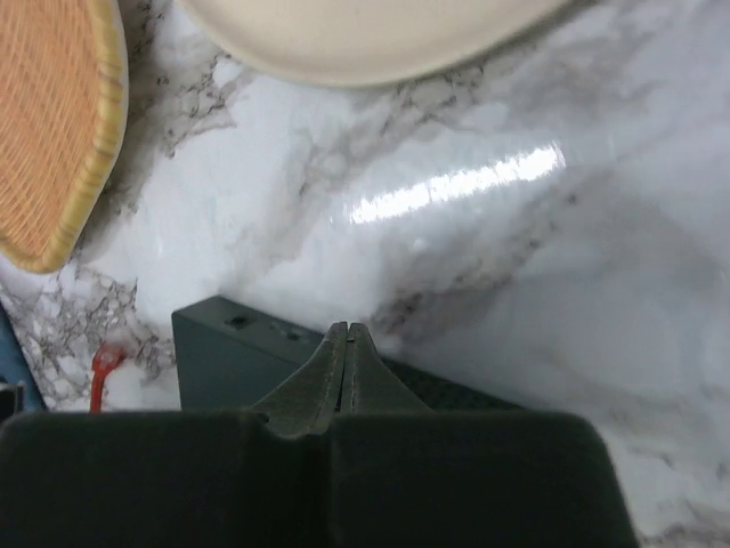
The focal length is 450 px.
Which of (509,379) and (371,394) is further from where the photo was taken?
(509,379)

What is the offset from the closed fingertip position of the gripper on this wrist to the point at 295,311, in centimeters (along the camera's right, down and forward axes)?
(-2.4, -0.5, 3.5)

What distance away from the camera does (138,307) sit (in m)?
0.250

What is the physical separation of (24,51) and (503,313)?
274mm

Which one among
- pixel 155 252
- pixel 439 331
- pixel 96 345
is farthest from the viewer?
pixel 96 345

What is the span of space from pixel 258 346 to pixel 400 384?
9.1 cm

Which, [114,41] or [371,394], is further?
[114,41]

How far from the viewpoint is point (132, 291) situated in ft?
0.818

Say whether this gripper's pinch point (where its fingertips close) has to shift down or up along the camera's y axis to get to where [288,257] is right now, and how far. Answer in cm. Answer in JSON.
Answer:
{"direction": "up", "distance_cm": 2.7}

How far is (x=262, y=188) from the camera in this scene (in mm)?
175

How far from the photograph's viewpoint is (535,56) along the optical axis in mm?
113

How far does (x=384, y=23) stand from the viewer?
123 mm

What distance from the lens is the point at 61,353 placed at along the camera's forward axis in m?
0.329

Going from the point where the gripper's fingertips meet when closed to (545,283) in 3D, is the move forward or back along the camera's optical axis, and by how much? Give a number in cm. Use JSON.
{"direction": "back", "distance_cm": 2.2}

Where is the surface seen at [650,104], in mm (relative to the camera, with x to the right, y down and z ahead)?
(66, -40, 103)

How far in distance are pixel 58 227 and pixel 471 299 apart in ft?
0.663

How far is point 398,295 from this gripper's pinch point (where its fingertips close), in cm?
2.2

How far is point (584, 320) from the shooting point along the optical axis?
12.4cm

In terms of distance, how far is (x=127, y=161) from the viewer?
21.8cm

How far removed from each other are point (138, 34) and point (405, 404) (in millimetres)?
197

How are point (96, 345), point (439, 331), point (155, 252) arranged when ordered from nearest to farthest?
point (439, 331) → point (155, 252) → point (96, 345)

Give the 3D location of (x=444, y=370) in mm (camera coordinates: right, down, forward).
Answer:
(26, 32, 153)

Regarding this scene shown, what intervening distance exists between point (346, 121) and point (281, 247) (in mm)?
57

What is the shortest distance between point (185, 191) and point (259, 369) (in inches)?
3.52

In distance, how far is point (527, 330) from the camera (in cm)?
13.4

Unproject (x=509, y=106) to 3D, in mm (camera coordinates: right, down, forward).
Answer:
(38, -45, 120)

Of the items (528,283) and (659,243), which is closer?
(659,243)
